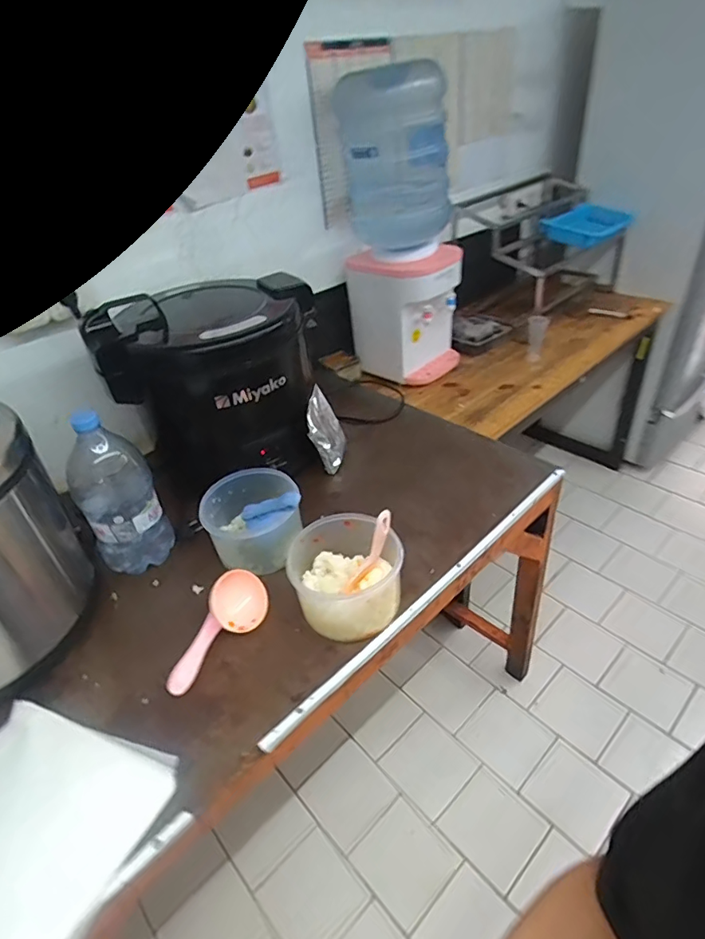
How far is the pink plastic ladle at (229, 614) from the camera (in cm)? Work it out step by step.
Edge pixels: (242, 569), (179, 697)
Physical size ≈ 22.0 cm
Size in the image = √((242 - 179)² + (697 - 569)²) = 143 px
Focal length ≈ 510 px
Distance from the camera = focal length · physical size / size in the image = 510 · 22.0 / 143 = 78.5 cm
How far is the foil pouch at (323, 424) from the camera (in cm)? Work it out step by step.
Edge pixels: (315, 384), (333, 475)
Physical size ≈ 20.5 cm
Size in the image = √((333 - 315)² + (475 - 384)²) = 93 px
Distance from the camera = focal length · physical size / size in the image = 510 · 20.5 / 93 = 112.4 cm
